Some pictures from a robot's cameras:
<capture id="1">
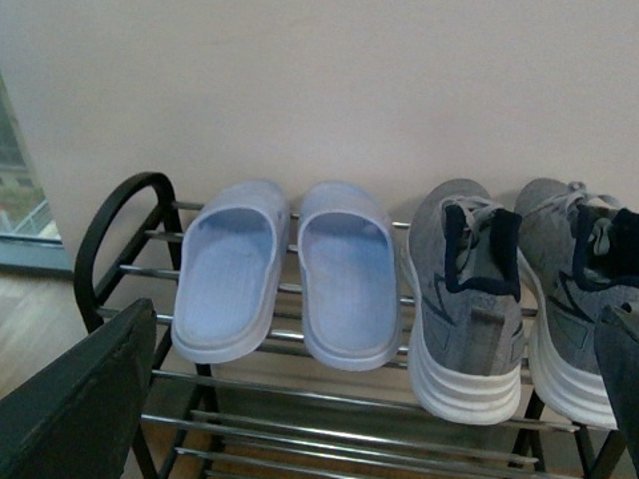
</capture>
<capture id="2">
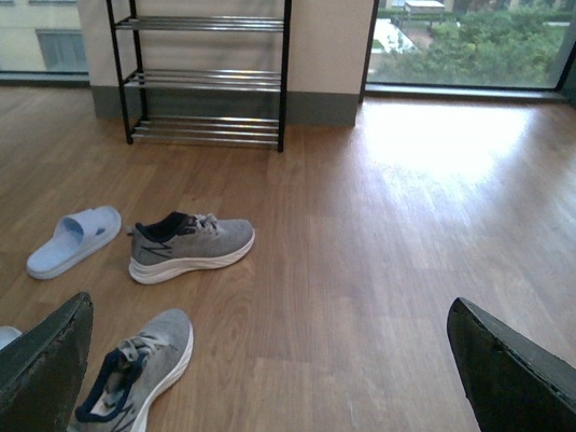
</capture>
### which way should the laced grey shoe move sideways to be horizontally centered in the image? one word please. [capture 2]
right

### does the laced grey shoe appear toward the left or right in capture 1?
right

